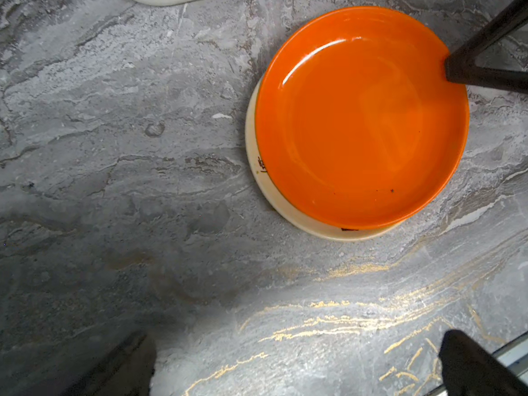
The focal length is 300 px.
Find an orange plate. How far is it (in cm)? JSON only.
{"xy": [361, 112], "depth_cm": 24.5}
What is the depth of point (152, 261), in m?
0.215
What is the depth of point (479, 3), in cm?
29.9
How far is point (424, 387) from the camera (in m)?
0.224
